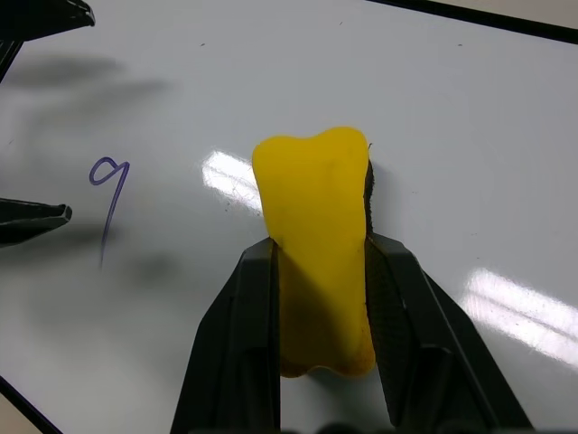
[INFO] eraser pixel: x=312, y=235
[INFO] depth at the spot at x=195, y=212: 0.150 meters
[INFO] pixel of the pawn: Not found
